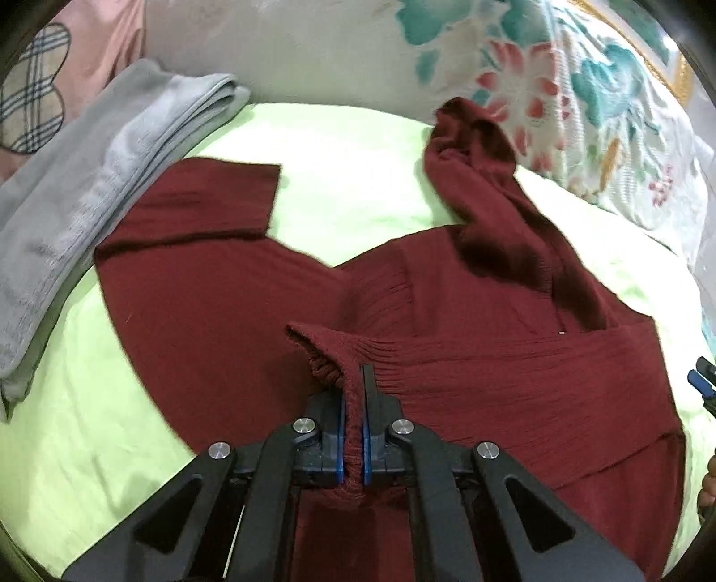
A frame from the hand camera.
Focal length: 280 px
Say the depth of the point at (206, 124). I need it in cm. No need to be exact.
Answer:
25
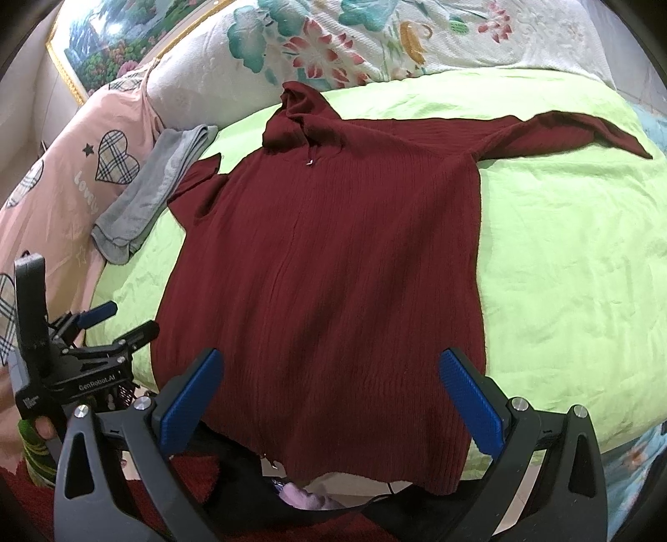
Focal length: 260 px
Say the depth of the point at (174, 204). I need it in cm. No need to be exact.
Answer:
54
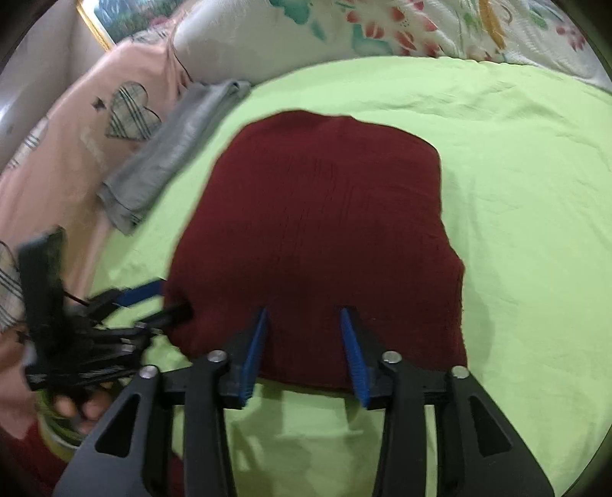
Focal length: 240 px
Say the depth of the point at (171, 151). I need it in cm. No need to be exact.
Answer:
47
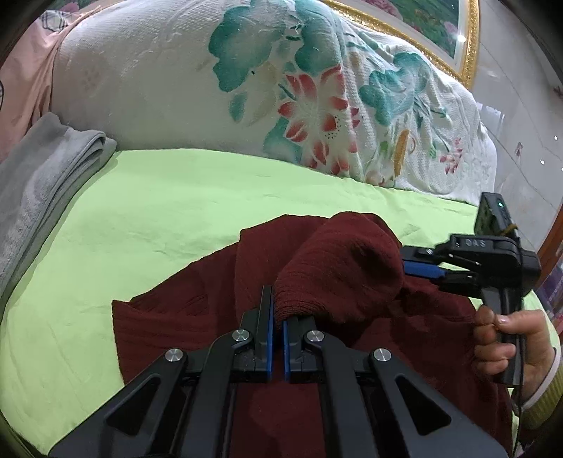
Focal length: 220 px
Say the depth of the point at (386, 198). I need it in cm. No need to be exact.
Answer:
43
